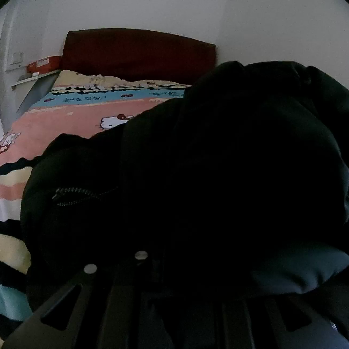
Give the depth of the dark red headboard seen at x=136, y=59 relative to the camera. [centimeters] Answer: 114.7 centimeters
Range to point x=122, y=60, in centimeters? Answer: 110.7 centimeters
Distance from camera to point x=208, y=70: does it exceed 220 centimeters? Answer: nope
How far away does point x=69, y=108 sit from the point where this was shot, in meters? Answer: 0.597 meters
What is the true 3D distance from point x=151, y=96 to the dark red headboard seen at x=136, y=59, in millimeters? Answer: 625 millimeters
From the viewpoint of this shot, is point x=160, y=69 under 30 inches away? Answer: nope
